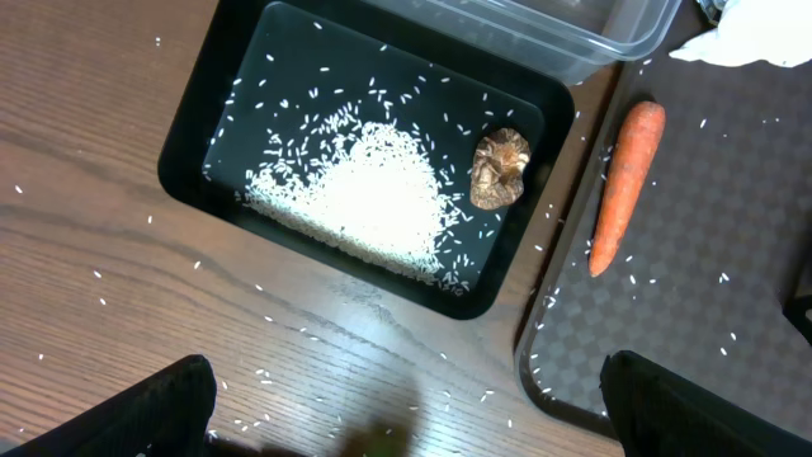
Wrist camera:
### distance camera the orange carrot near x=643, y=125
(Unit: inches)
12 inches

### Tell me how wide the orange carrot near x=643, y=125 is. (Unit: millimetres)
25 millimetres

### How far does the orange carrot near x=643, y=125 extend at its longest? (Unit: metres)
0.14 metres

